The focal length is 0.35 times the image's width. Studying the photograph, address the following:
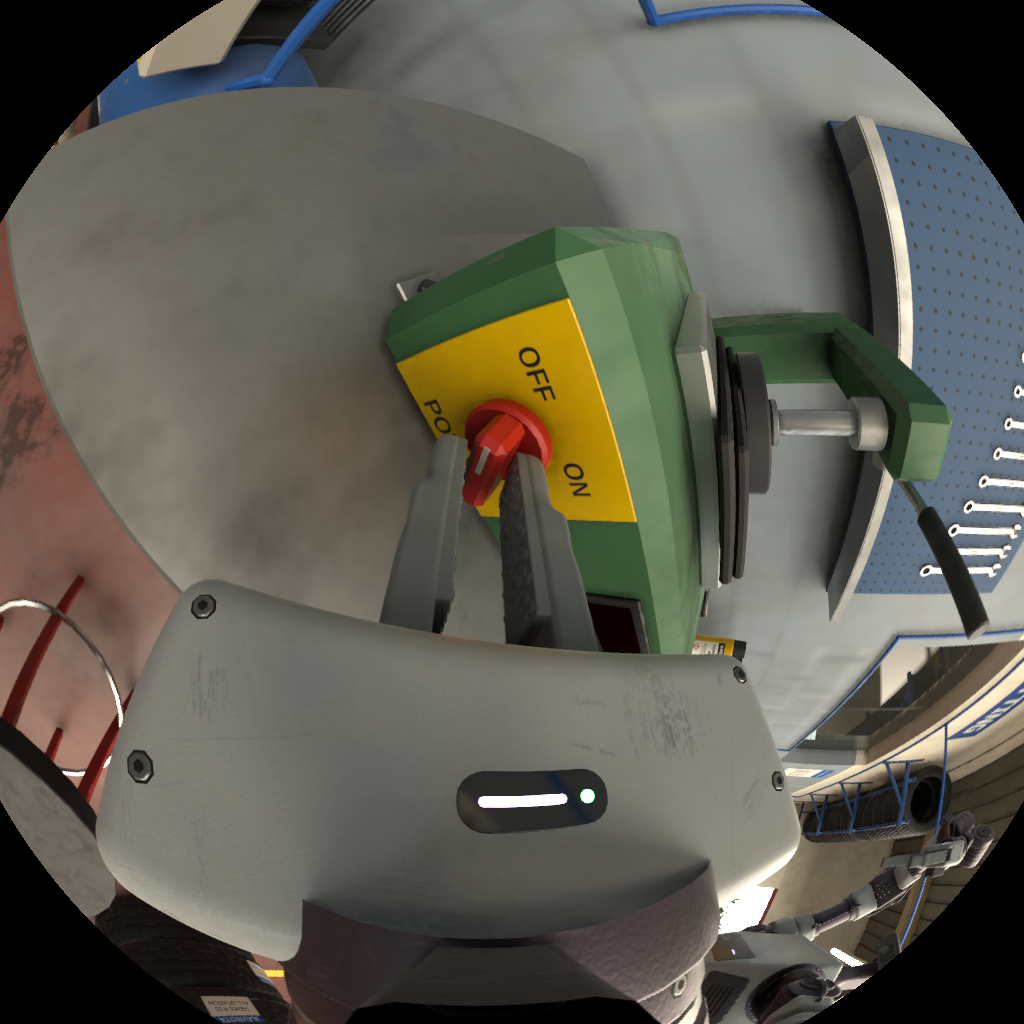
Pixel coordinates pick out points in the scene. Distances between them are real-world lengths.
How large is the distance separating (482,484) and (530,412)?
3.2 cm

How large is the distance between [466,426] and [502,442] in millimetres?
32

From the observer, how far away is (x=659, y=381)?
133mm

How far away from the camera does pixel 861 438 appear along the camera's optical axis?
17.4 centimetres

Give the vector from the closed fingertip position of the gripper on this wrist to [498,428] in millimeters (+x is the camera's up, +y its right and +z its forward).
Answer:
(2, 7, -28)

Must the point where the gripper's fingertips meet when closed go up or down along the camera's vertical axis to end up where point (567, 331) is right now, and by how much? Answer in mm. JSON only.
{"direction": "up", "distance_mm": 31}

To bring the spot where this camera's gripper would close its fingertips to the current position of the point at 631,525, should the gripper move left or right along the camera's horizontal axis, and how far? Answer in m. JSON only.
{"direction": "right", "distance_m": 0.063}

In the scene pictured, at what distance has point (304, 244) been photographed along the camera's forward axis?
0.351 feet

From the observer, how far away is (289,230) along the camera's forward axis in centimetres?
9.9

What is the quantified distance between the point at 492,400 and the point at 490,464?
29mm

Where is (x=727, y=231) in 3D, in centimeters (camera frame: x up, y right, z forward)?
(46.5, 35.7, 37.8)

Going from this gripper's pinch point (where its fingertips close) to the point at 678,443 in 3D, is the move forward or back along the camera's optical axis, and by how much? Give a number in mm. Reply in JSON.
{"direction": "forward", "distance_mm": 21}

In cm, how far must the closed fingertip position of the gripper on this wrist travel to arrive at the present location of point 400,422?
5.0

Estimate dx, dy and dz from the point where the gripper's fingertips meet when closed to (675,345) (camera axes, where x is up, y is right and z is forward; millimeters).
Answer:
(64, 99, 17)

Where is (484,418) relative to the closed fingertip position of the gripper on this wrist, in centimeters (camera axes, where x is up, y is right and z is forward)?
(1.0, 0.1, -1.2)

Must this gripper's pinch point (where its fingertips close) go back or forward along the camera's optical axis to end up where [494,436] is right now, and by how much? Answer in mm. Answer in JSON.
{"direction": "back", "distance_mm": 30}

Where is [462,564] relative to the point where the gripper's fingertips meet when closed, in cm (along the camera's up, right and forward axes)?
(-5.5, -1.7, 5.6)

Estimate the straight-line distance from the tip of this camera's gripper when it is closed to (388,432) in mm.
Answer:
50

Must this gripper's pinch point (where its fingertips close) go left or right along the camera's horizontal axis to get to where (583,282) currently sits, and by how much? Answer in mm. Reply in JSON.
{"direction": "right", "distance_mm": 33}

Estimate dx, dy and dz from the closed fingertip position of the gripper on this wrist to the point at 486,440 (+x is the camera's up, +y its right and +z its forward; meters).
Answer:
(-0.002, 0.003, -0.031)
